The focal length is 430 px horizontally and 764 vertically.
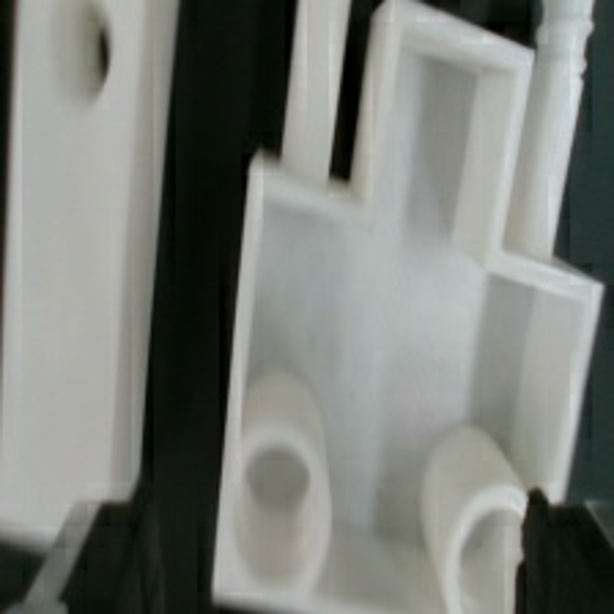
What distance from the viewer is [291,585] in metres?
0.131

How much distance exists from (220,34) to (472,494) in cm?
11.1

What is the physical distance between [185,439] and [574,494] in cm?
14.3

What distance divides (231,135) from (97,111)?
1.60 inches

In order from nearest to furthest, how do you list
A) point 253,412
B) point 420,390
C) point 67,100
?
point 67,100 < point 253,412 < point 420,390

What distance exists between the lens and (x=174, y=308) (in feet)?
0.477

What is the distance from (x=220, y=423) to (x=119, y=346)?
4.1 centimetres

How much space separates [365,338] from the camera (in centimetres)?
14.9

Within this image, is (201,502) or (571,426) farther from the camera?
(201,502)

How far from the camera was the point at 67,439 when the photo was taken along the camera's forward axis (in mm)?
121

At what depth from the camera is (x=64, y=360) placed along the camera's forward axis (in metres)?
0.118

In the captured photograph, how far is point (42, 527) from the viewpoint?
0.124 metres

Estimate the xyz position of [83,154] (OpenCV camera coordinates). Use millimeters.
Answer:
(-58, -21, 112)

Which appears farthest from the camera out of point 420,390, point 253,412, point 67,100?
point 420,390

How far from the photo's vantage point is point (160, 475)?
0.500 feet

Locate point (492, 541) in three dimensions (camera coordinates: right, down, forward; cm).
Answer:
(6.6, 4.9, 15.8)

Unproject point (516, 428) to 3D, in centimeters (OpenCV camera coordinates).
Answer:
(7.2, 2.5, 15.3)

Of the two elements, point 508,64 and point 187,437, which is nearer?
point 508,64

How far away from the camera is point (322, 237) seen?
0.144 metres

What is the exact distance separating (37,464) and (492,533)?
14.9 cm

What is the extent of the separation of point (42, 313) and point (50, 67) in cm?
3.6

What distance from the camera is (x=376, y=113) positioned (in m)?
0.117
